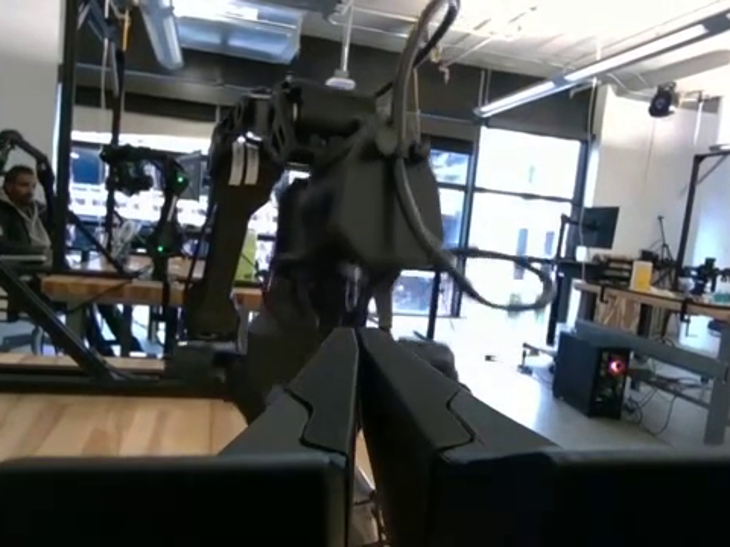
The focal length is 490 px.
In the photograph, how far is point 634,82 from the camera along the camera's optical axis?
5.193 m

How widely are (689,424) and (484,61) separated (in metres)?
3.438

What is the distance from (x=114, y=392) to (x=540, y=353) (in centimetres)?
382.1

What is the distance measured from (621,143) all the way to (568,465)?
5.978m

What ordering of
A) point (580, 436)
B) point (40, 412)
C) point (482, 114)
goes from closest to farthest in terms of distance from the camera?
point (40, 412) < point (580, 436) < point (482, 114)

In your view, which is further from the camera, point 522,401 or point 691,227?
point 691,227

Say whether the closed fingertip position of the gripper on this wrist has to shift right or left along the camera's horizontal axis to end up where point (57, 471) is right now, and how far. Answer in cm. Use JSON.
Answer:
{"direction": "left", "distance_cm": 2.1}

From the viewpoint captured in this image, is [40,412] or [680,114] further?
[680,114]

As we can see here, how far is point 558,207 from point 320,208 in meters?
5.469

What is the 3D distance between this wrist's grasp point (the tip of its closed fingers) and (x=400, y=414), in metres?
0.035

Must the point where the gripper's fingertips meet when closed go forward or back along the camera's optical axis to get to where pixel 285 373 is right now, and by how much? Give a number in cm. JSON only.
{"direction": "forward", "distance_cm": 18.6}

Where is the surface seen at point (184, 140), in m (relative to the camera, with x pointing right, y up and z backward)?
(-1.558, 1.149, -4.114)

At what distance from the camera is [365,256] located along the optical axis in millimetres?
262

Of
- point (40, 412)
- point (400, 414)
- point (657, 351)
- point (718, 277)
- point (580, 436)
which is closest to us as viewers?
point (400, 414)

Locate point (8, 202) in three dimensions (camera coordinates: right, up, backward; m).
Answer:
(-2.088, 0.414, -2.679)

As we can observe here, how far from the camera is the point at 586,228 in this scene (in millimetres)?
4059

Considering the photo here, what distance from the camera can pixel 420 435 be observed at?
2.67 inches

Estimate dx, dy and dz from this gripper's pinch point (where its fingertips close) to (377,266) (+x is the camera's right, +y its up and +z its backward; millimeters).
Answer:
(6, 21, -154)

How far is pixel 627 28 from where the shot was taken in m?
3.989

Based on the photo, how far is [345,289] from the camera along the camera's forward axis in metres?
0.264

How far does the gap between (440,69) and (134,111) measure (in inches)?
112.59

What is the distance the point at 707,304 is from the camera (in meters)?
2.976

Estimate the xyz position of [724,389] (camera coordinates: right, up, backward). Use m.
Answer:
(1.920, -0.625, -2.828)

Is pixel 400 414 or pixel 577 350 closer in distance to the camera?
pixel 400 414

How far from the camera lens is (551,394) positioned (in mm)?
3525

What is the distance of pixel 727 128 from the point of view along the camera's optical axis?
533.1 cm

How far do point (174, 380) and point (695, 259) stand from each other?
4247 mm
